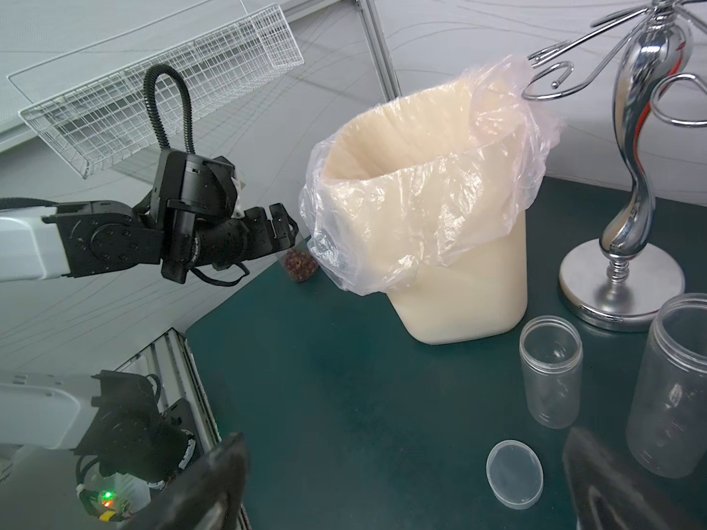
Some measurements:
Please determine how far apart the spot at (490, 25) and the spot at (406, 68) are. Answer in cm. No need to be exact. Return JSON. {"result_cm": 26}
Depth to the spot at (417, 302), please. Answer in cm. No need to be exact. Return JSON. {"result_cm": 39}
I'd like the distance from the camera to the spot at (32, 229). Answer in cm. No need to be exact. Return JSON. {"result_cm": 34}
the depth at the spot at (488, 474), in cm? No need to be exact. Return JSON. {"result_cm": 32}
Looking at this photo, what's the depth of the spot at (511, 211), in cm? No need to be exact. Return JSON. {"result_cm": 27}
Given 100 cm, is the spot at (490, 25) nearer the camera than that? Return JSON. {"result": true}
